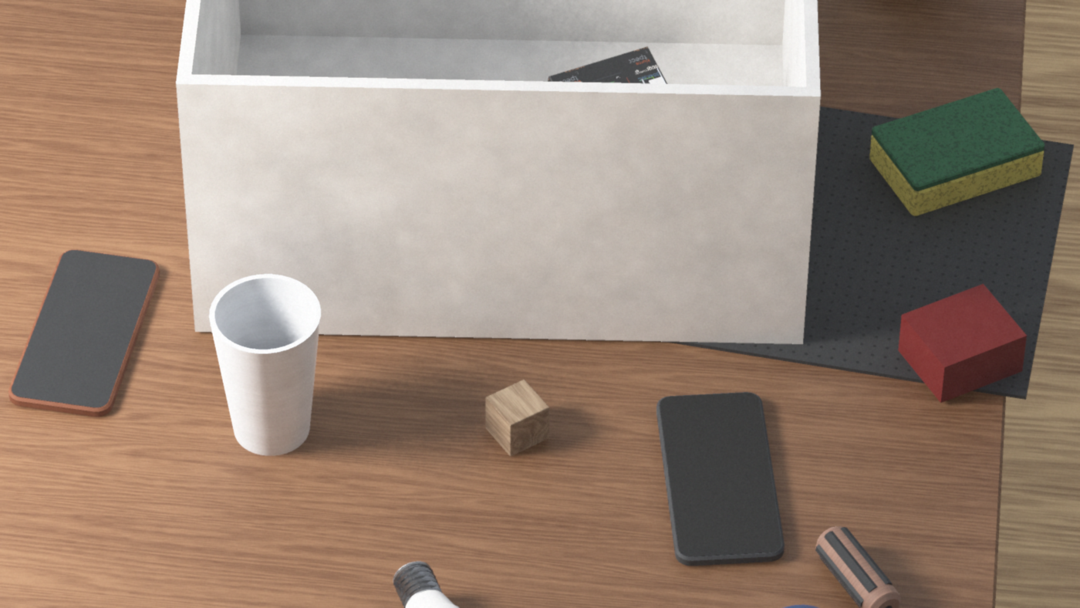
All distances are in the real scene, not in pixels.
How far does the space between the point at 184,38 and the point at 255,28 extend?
32.6 centimetres

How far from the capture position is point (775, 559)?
102.91 inches

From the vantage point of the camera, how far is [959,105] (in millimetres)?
2867

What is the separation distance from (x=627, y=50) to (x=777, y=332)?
0.985 ft

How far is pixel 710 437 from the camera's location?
8.792 feet

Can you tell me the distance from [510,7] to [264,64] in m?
0.177

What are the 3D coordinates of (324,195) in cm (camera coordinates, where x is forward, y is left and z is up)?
(266.1, 13.7, 6.9)

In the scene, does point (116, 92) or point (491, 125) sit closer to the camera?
point (491, 125)

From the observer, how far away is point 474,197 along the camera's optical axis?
2.659 m

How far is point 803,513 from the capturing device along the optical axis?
2.645 m

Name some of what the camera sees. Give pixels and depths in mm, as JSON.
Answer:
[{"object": "cube", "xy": [517, 417], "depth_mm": 2662}, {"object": "phone", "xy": [719, 479], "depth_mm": 2654}]

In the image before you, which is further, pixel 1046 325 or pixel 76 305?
pixel 1046 325

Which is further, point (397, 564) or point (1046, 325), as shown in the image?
point (1046, 325)

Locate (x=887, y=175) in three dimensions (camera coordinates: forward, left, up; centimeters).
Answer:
(284.9, -23.7, 8.8)

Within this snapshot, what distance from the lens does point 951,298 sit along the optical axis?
8.955 ft

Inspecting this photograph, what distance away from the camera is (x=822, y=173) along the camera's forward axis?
2862 millimetres

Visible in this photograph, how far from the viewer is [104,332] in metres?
2.743

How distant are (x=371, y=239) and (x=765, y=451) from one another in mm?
287
